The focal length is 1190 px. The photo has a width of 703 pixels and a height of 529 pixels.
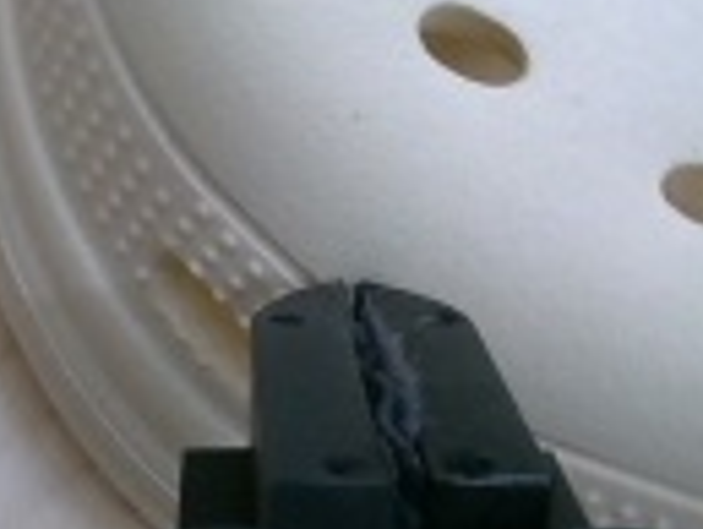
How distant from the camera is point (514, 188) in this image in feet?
0.35

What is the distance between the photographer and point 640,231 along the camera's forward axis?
0.362 ft

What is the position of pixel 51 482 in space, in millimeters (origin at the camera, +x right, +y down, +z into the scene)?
(-36, 26, 136)

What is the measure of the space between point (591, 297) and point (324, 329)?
2.6cm

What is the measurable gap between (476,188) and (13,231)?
50mm

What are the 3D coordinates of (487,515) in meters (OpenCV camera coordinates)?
(0.009, 0.017, 0.078)

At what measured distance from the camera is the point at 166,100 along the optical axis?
0.354 ft

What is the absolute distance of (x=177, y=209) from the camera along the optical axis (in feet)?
0.36

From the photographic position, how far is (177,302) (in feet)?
0.39

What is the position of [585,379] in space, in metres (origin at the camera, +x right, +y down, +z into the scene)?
(0.021, 0.010, 0.107)

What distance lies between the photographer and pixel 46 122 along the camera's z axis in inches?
4.58

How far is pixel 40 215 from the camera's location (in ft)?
0.39

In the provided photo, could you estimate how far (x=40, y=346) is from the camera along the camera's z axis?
130 mm

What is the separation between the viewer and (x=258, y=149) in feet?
0.35
